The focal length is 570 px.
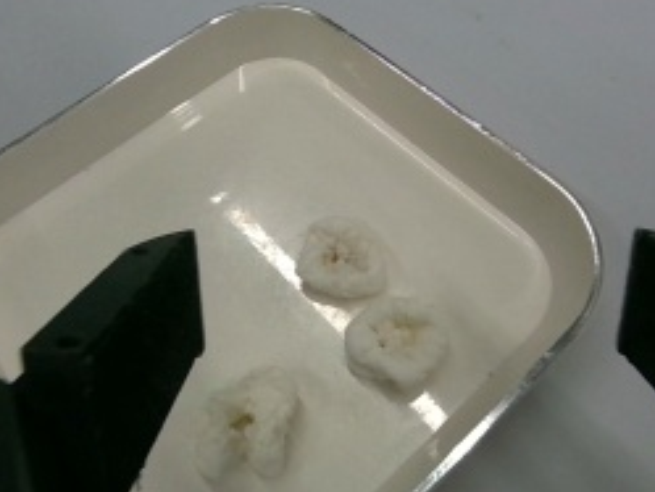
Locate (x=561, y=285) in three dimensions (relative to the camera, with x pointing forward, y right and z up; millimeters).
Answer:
(141, 59, -10)

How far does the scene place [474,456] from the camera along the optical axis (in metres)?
0.132

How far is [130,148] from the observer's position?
0.190 metres

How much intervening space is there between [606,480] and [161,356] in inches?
4.01

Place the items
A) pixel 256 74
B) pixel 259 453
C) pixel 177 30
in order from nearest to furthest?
pixel 259 453 → pixel 256 74 → pixel 177 30

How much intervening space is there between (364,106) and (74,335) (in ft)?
0.441

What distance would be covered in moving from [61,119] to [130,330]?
0.126 metres

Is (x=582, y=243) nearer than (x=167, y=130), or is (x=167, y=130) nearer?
(x=582, y=243)

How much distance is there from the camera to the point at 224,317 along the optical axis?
0.508ft

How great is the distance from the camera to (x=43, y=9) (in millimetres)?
236

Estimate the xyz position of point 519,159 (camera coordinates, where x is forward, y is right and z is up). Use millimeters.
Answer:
(147, 51, 23)

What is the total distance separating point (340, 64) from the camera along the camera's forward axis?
0.607 ft

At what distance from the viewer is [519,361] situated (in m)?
0.130

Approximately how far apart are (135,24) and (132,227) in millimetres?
97

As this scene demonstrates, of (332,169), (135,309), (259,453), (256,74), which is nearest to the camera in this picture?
(135,309)

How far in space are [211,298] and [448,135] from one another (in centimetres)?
8.1

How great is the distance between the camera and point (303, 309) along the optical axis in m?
0.153

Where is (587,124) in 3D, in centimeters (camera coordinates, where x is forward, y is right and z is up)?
(17.3, 8.2, 3.8)

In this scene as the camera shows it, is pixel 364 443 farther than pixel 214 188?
No

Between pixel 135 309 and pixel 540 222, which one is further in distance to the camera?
pixel 540 222

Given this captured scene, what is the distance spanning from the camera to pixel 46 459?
0.068 m

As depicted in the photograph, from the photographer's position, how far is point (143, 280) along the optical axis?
0.266 ft

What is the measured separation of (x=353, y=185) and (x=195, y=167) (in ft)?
0.168
